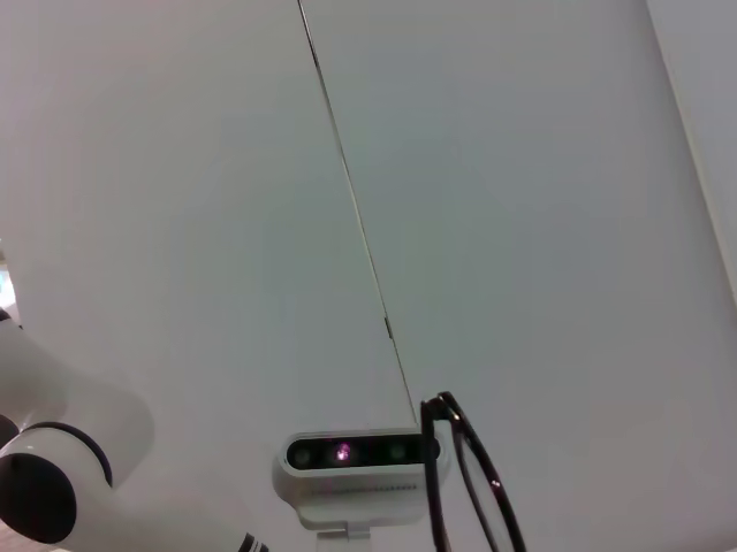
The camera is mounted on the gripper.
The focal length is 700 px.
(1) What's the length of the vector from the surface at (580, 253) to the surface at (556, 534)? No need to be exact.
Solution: ~32 cm
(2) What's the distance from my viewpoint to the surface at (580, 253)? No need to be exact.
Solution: Looks like 81 cm.
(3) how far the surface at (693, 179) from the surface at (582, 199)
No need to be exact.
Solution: About 13 cm, straight-line.
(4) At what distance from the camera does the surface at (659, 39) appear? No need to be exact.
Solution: Looks like 82 cm.
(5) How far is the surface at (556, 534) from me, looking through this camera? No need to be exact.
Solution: Maybe 81 cm.
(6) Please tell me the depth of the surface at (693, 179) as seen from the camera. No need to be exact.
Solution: The surface at (693, 179) sits about 81 cm away.
